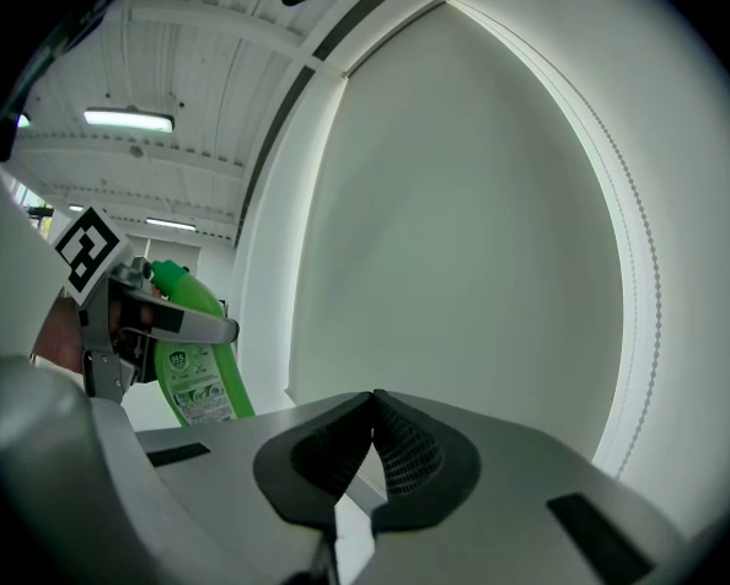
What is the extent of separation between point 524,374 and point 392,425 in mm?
156

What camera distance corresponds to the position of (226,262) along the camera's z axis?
16.931ft

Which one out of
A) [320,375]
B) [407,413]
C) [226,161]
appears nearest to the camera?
[407,413]

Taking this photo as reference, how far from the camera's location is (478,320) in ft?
0.62

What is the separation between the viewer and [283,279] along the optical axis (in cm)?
68.7

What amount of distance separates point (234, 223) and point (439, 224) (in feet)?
17.98

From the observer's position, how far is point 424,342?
0.786 ft

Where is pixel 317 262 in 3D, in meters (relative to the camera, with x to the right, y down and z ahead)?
(-0.145, -0.093, 0.558)

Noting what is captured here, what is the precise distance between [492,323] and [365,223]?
310 mm

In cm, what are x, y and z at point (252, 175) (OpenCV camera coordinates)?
(-172.8, -180.6, 234.8)

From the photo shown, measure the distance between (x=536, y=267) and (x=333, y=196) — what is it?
55.3 cm

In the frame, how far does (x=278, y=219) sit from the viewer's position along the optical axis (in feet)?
2.22

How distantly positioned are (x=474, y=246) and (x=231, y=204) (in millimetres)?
4889

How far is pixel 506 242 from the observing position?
17.1 cm

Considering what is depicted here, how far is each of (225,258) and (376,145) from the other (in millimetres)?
6578

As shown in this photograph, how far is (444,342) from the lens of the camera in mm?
217

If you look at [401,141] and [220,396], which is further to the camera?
[401,141]

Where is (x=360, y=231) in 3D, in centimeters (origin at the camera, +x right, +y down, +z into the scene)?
(-1.0, -13.3, 39.4)

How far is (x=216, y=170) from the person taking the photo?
7.064ft

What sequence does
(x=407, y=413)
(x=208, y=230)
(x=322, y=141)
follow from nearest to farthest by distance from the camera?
(x=407, y=413) → (x=322, y=141) → (x=208, y=230)

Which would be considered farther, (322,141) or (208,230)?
(208,230)

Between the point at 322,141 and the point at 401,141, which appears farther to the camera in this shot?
the point at 322,141

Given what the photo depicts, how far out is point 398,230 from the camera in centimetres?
30.5
